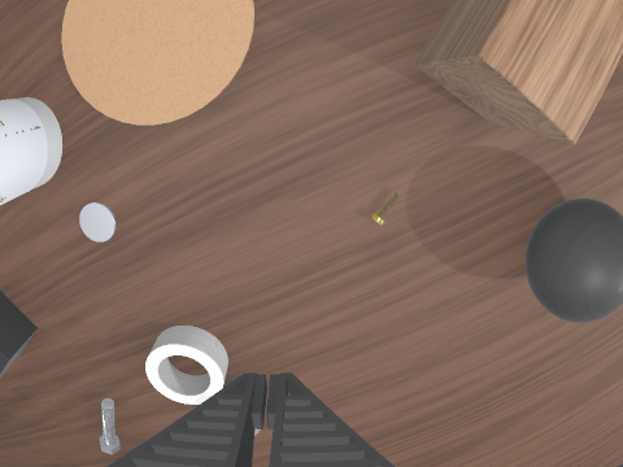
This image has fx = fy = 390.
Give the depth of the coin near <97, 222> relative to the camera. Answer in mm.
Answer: about 191 millimeters
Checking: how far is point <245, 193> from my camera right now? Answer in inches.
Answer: about 7.5 inches
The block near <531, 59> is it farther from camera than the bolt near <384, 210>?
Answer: no
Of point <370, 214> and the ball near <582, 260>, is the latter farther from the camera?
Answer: no
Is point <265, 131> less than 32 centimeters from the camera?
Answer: yes
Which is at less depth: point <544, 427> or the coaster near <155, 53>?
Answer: the coaster near <155, 53>
